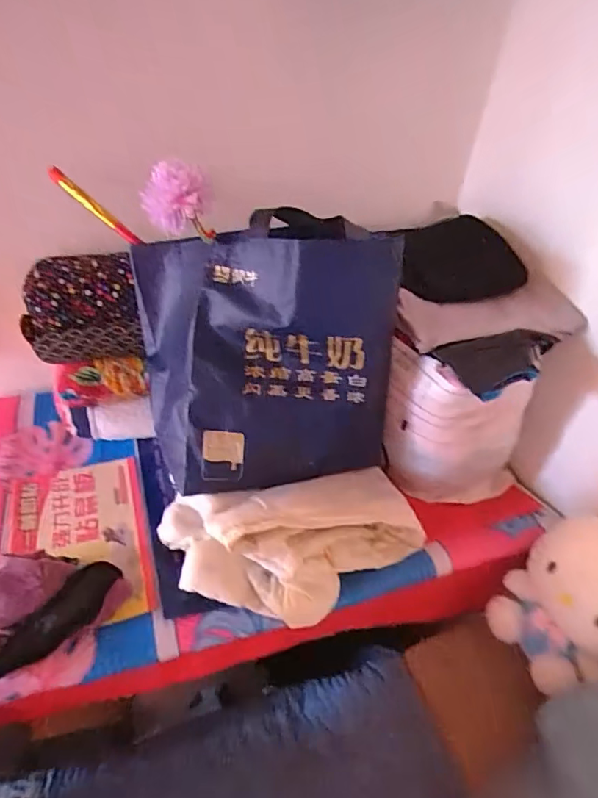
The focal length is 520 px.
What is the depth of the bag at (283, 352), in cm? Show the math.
Endpoints: (265, 210), (265, 488)
Actual size: about 33.6 cm
Apparent size = 488 - 210 = 278 px
Depth = focal length * actual size / apparent size = 520 * 33.6 / 278 = 62.8 cm
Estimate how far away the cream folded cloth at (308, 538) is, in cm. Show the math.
Endpoints: (181, 570), (426, 536)
Actual size: about 29.5 cm
Apparent size = sqrt((426 - 181)^2 + (570 - 536)^2) = 247 px
Depth = focal length * actual size / apparent size = 520 * 29.5 / 247 = 62.1 cm
